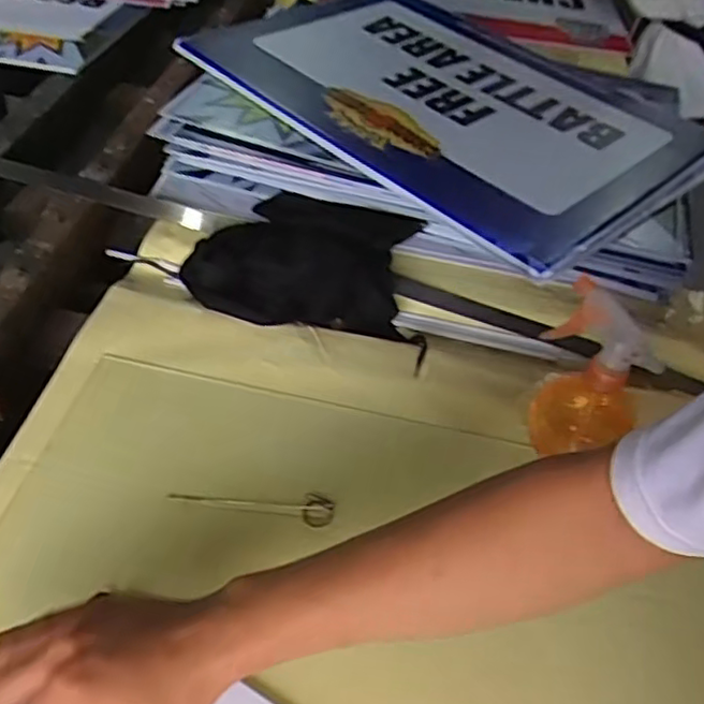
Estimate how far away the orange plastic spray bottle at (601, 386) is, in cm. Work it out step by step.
Endpoints: (587, 275), (587, 450)
Real size ≈ 14.7 cm
Size in the image = 450 - 275 = 175 px
Focal length ≈ 690 px
Depth = focal length * real size / size in the image = 690 * 14.7 / 175 = 58.0 cm
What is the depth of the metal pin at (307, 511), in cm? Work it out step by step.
Endpoints: (169, 493), (329, 523)
Real size ≈ 13.5 cm
Size in the image = sqrt((329 - 169)^2 + (523 - 493)^2) = 163 px
Depth = focal length * real size / size in the image = 690 * 13.5 / 163 = 57.1 cm
